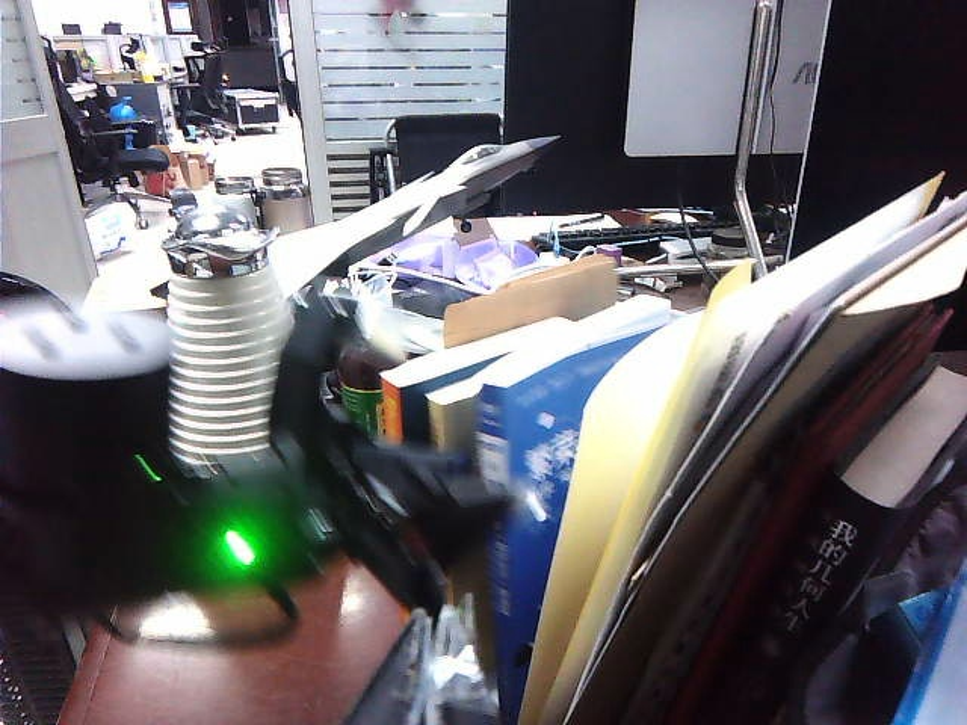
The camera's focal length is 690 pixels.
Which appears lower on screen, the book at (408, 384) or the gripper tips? the gripper tips
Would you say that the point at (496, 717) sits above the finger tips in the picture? no
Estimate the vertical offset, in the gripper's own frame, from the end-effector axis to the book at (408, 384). down: 12.3 cm
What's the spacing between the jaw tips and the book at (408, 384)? 27.8 cm
